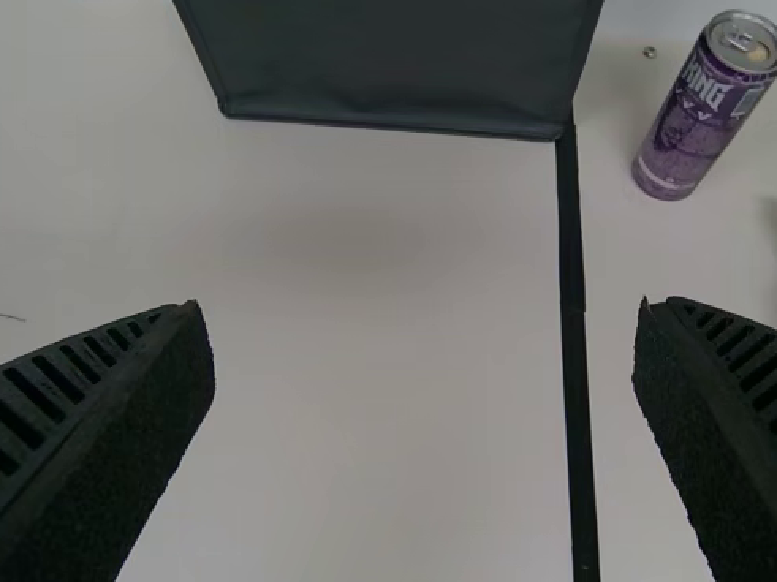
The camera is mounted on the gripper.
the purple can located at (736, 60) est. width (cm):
5
